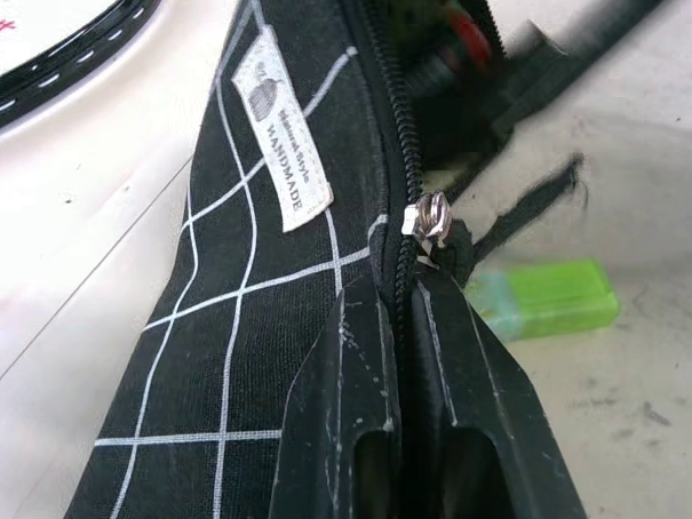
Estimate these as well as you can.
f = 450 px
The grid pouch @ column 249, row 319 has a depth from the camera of 125 millimetres.
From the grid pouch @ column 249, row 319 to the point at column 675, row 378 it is 130 millimetres.
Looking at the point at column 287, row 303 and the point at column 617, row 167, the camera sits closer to the point at column 287, row 303.
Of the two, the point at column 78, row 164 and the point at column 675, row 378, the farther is the point at column 78, row 164.
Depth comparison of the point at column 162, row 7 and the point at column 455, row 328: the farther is the point at column 162, row 7.
